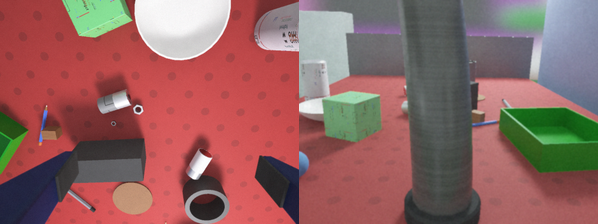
the nut @ (137, 112) camera depth - 39.8 centimetres
measured distance the battery @ (114, 101) to the block @ (111, 160) - 11.1 centimetres
the box @ (97, 15) z distance from camera - 27.5 centimetres
the can @ (278, 29) camera depth - 26.6 centimetres
camera depth of the bowl @ (181, 25) - 34.1 centimetres
point-to-point distance the bowl @ (181, 25)–the can @ (278, 29) - 15.0 centimetres
the block @ (111, 160) depth - 35.3 centimetres
